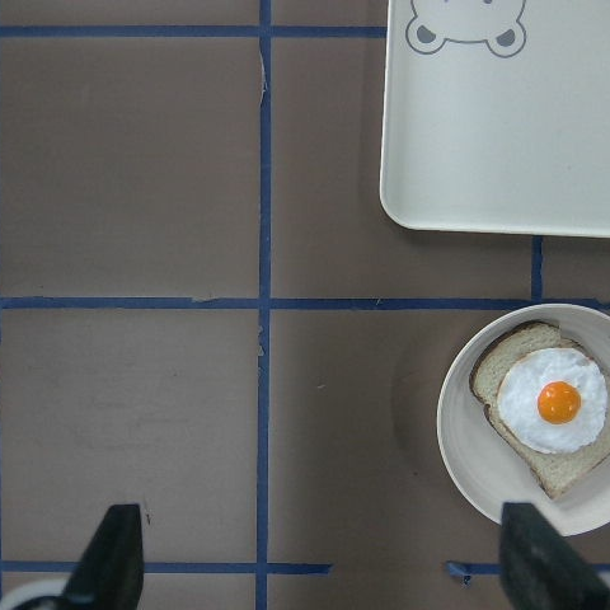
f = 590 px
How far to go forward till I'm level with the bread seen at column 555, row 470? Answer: 33.8 centimeters
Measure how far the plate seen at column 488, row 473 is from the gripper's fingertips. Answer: 41.1 centimeters
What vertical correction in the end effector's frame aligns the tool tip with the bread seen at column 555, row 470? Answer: down: 12.2 centimeters
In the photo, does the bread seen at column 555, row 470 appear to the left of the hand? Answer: no
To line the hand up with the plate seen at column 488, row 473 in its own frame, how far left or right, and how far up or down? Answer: right: 17.7 centimeters, down: 12.9 centimeters
